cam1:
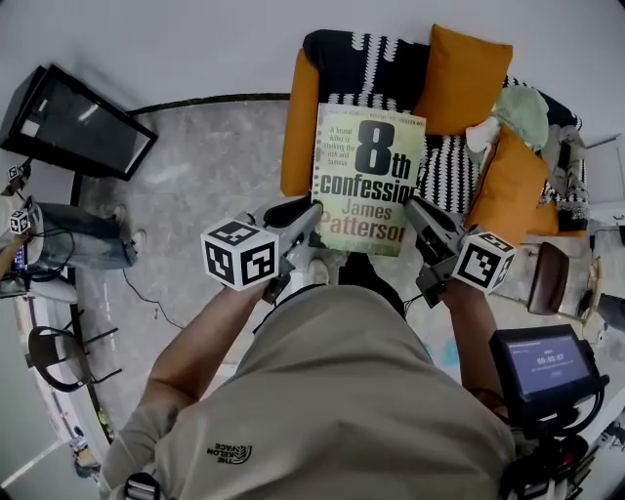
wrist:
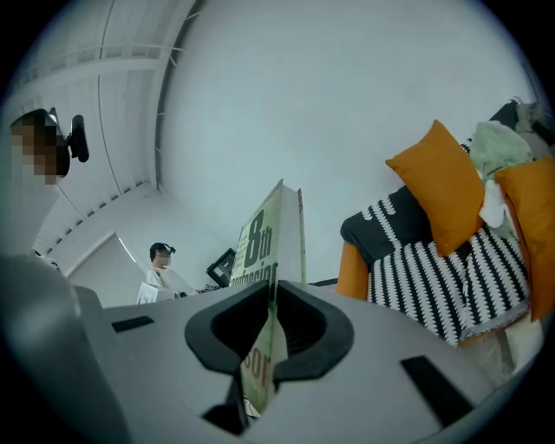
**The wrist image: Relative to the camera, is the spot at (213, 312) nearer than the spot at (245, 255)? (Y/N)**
Y

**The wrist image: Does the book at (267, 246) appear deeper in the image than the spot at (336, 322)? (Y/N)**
Y

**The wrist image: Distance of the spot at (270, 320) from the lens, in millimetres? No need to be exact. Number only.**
100

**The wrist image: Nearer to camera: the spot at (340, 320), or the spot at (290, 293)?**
spot at (340, 320)

